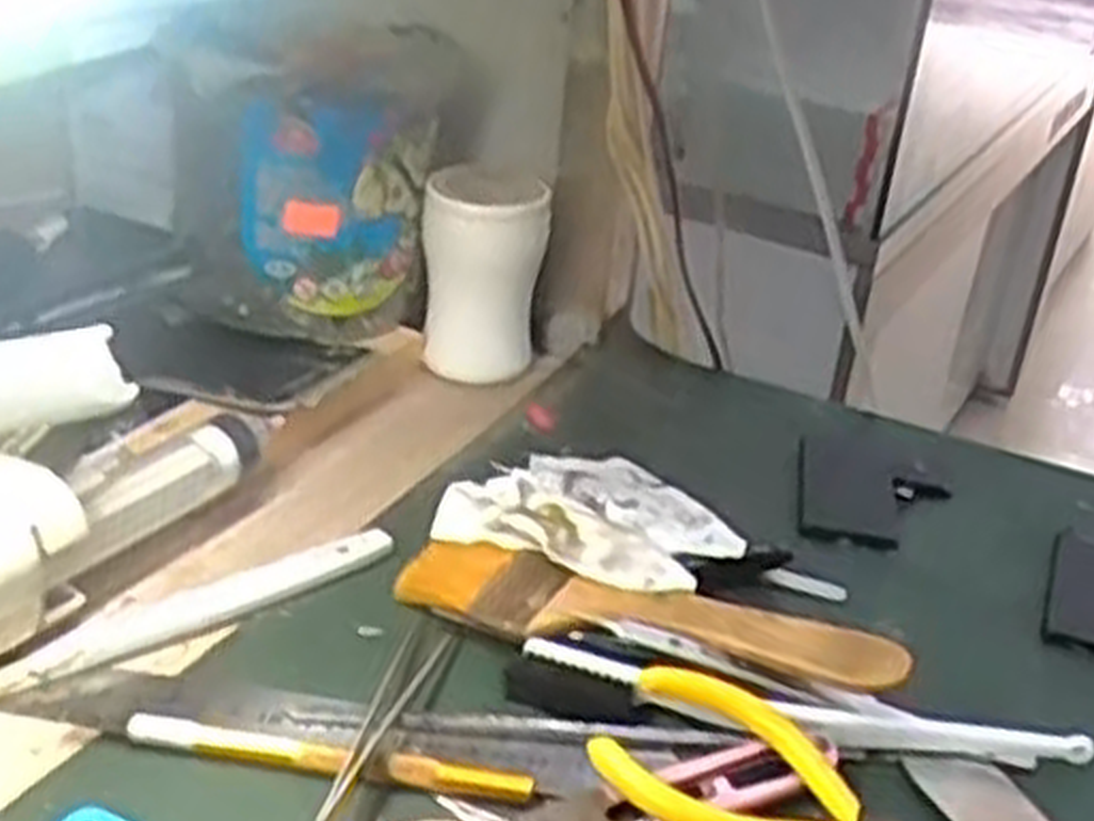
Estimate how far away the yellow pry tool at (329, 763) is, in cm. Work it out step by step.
Opposite edges: (124, 728), (537, 792)
Real span parallel to the image plane ≈ 11.9 cm
Apparent span = √((537 − 124)² + (792 − 728)²) = 418 px
Focal length ≈ 1400 px
Distance = focal length × real span / apparent span = 1400 × 11.9 / 418 = 39.9 cm
